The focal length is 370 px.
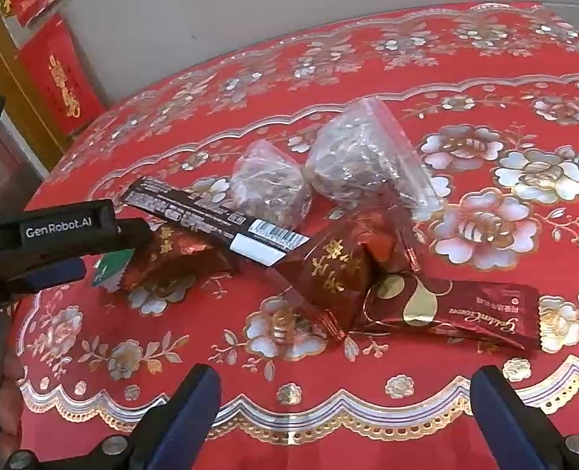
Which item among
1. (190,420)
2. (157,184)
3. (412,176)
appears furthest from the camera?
(157,184)

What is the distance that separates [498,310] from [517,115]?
17.6 cm

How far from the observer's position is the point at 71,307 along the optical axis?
0.264m

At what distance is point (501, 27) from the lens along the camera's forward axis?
359 mm

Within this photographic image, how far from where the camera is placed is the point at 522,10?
0.393 m

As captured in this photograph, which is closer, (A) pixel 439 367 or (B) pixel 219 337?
(A) pixel 439 367

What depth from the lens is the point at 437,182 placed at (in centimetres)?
21.2

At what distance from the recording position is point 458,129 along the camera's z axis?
24.2 cm

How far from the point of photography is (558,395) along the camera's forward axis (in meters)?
0.109

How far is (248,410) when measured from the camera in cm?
15.8

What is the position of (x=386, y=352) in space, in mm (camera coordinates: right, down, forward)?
(42, 52, 154)

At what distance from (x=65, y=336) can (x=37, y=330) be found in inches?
2.16

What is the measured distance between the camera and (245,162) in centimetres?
23.8

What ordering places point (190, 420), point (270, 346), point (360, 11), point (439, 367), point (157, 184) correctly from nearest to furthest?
point (190, 420), point (439, 367), point (270, 346), point (157, 184), point (360, 11)

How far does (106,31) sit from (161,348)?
26.12 inches

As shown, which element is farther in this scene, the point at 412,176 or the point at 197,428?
the point at 412,176

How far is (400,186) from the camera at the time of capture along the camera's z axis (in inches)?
7.68

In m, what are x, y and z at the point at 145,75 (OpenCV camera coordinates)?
(-0.292, -0.316, 0.649)

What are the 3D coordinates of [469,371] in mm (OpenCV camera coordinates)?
(74, 56, 133)

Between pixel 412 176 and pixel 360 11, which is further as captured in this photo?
pixel 360 11

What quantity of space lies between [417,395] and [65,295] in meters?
0.288

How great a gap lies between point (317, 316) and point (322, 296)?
0.011 meters

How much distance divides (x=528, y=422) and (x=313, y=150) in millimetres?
187
